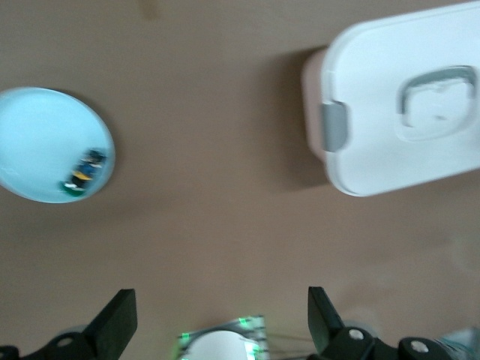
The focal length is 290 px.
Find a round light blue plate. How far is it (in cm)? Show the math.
Position in the image: (49, 129)
Endpoints: (57, 91), (57, 202)
Size in pixels = 202 − 91 = 111 px
Physical size ≈ 18.2 cm
Depth = focal length × physical size / size in pixels = 290 × 18.2 / 111 = 47.5 cm
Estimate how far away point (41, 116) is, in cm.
45.3
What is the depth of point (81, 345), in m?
0.101
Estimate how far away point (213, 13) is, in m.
0.451
